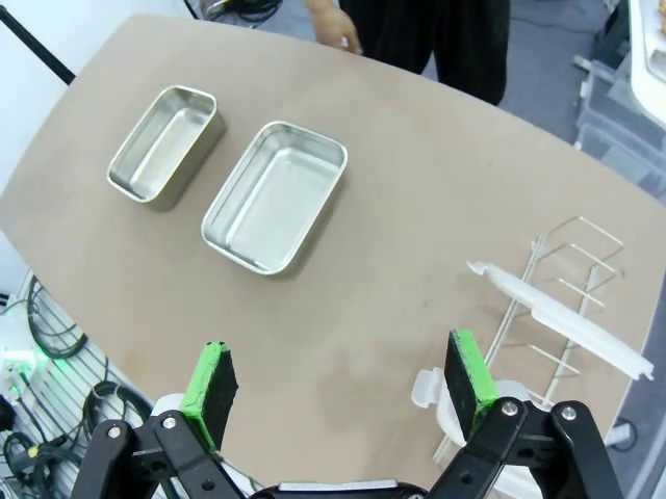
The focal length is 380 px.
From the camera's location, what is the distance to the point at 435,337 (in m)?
0.424

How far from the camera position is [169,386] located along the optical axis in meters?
0.456

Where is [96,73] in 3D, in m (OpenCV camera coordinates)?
(-0.532, -0.413, 0.658)

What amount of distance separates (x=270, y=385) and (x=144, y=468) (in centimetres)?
36.9

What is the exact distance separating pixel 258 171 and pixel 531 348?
420 millimetres

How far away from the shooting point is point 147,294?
494 millimetres

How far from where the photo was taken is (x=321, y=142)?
46.3 cm

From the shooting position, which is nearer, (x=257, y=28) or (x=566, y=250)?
(x=566, y=250)

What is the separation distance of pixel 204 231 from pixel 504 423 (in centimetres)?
42.0

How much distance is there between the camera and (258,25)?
1756 mm

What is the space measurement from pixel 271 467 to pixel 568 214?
1.636ft

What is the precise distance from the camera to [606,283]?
40.1 centimetres

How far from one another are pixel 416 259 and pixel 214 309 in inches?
10.36

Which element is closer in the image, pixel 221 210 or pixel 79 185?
pixel 221 210

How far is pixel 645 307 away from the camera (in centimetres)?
38.2

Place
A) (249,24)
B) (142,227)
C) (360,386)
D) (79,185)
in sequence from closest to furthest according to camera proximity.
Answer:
(360,386)
(142,227)
(79,185)
(249,24)

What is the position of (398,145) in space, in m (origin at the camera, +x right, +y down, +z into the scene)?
(0.087, -0.152, 0.493)

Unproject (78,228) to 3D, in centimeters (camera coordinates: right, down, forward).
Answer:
(-44.0, -5.1, 54.8)

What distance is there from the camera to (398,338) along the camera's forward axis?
1.412 ft

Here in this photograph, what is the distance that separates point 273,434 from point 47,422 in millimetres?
617

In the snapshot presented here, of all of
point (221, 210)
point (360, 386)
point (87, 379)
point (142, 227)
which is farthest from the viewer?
point (87, 379)

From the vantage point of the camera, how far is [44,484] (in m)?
0.538

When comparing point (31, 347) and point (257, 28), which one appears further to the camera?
point (257, 28)
